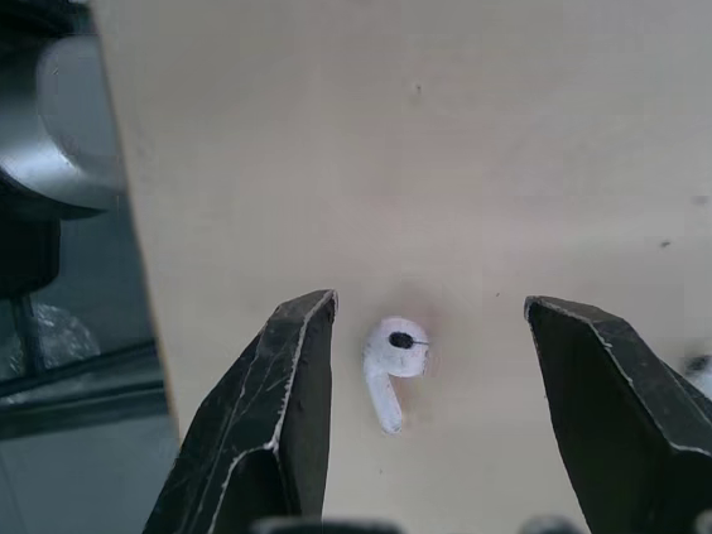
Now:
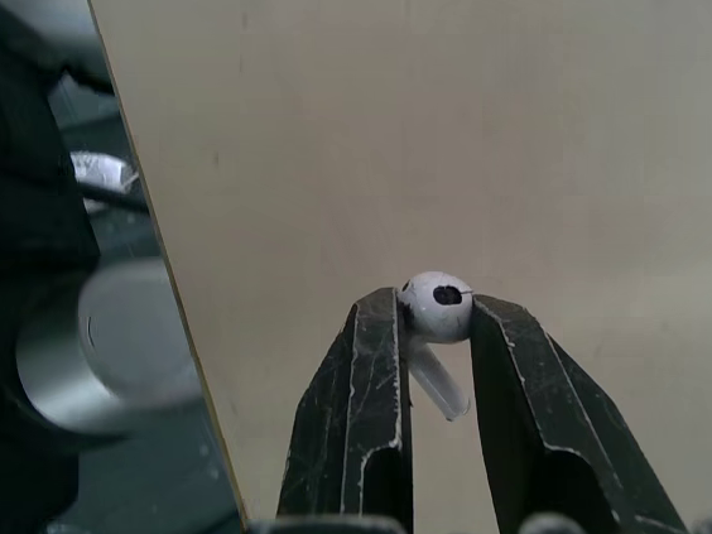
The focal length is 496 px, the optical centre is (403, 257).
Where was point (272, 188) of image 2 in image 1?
out of view
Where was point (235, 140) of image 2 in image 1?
out of view
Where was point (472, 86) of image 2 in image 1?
out of view
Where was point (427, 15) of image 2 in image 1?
out of view
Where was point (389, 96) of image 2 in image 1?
out of view
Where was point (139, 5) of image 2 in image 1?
out of view
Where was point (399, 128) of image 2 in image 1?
out of view
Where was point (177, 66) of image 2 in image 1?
out of view
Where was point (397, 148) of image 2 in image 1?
out of view
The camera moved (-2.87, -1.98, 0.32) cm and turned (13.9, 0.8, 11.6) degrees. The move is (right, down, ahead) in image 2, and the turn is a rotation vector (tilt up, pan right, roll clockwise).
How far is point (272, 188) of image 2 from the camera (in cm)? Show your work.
Same point in image 1: out of view, so can't triangulate
Depth by eye ≈ 12.7 cm
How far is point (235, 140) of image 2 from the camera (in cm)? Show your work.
Same point in image 1: out of view, so can't triangulate
Depth by eye ≈ 13.1 cm
